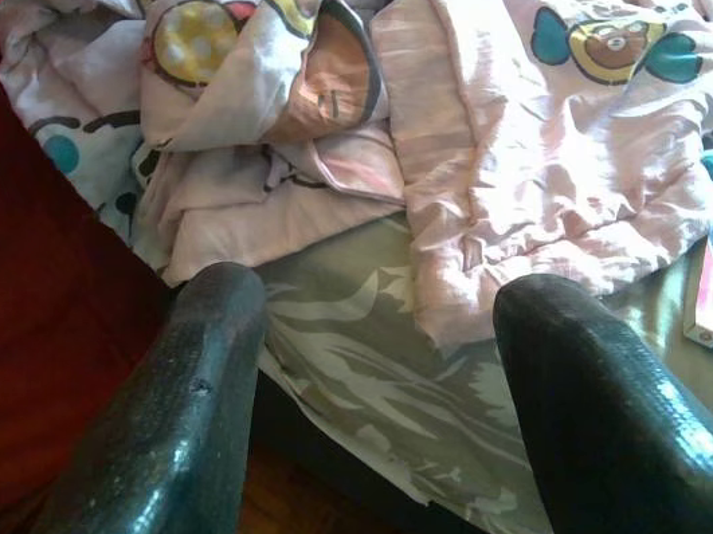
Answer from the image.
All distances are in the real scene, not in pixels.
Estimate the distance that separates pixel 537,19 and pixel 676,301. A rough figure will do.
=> Just about 28 centimeters.
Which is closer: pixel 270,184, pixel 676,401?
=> Pixel 676,401 is closest.
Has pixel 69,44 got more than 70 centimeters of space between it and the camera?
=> Nope.
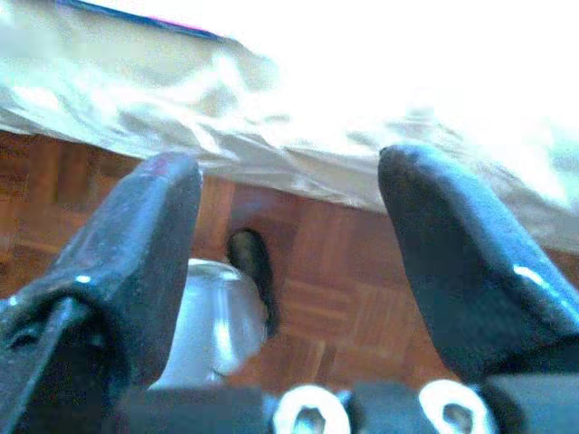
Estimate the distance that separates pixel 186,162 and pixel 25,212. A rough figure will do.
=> Just about 79 centimeters.
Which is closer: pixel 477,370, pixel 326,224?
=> Pixel 477,370 is closest.
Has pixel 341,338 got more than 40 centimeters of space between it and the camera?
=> Yep.
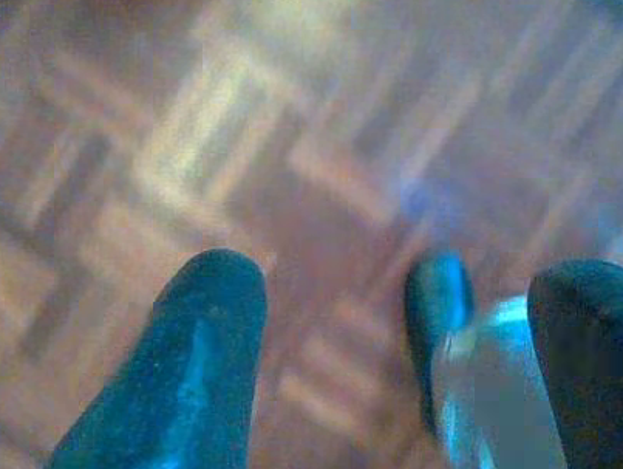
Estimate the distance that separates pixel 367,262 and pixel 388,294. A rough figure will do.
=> Just about 4 centimeters.
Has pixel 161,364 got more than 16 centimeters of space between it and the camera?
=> Nope.
